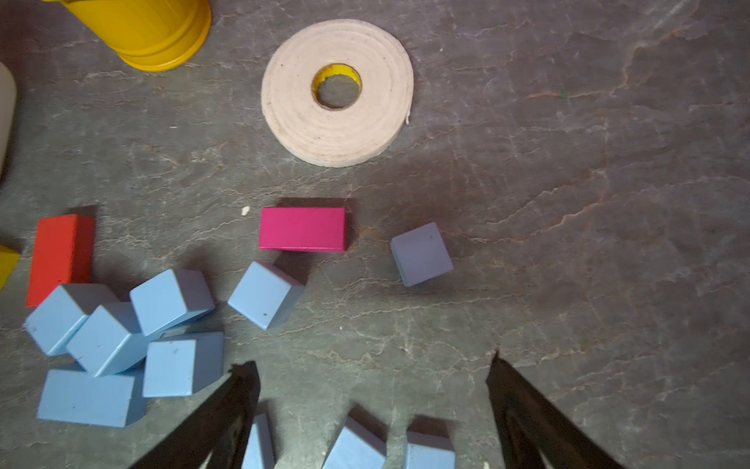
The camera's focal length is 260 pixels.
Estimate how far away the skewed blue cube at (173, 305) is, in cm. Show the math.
True span ≈ 3.2 cm
Edges: (159, 274), (181, 322)
Span in pixels = √((181 - 159)² + (322 - 274)²) = 53 px
Depth = focal length · true span / span in pixels = 260 · 3.2 / 53 = 15.7 cm
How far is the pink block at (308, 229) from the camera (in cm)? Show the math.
True span ≈ 6.0 cm
Edges: (260, 229), (344, 230)
Span in pixels = √((344 - 260)² + (230 - 229)²) = 84 px
Depth = focal length · true span / span in pixels = 260 · 6.0 / 84 = 18.6 cm
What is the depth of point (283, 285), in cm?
16.4
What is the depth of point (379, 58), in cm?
21.5
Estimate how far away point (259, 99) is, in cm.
22.5
